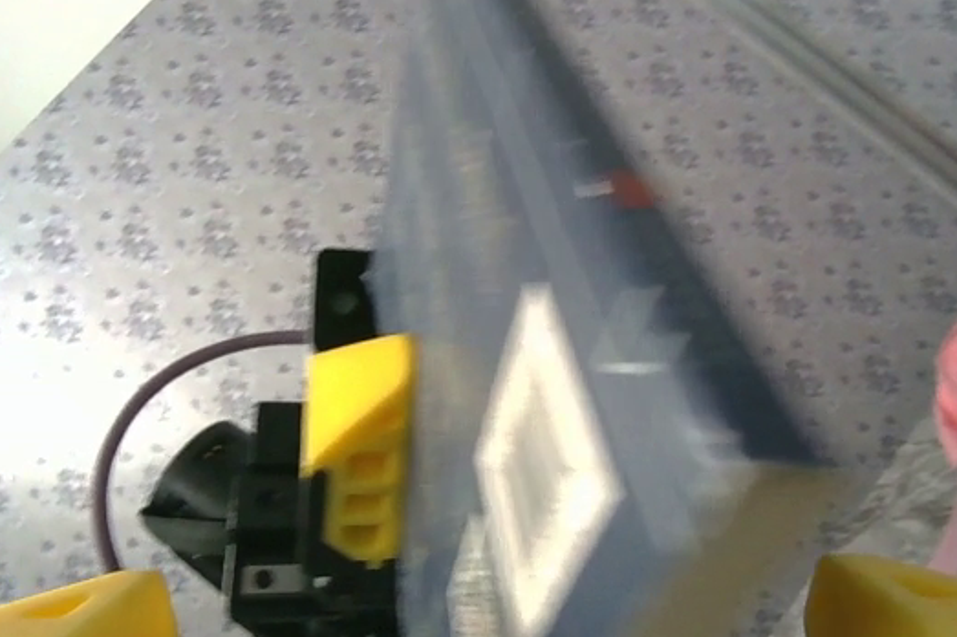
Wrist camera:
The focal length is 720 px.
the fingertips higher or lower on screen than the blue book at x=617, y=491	Lower.
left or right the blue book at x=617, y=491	Right.
